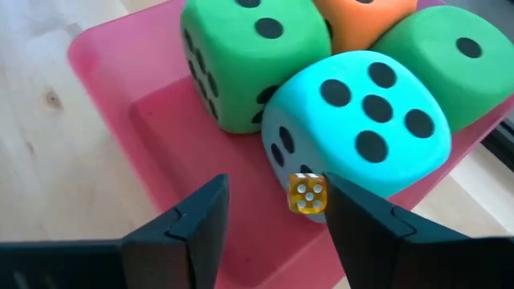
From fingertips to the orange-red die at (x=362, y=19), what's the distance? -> 5.0 inches
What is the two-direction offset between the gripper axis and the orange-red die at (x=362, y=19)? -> right by 2.3 inches / up by 2.8 inches
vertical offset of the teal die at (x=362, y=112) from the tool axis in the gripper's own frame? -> up by 0.9 inches
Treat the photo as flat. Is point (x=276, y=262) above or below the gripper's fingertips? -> below
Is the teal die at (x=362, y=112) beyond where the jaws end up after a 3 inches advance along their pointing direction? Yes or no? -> no
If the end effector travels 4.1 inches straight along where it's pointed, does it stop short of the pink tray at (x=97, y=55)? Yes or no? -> no
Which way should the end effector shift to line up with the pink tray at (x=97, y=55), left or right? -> left
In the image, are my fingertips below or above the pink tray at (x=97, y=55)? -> below
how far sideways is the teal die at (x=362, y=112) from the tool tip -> right by 1.7 inches
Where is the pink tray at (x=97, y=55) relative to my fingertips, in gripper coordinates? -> left by 4.2 inches / up by 2.0 inches / forward by 2.8 inches
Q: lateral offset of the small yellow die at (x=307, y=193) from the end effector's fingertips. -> right by 0.4 inches
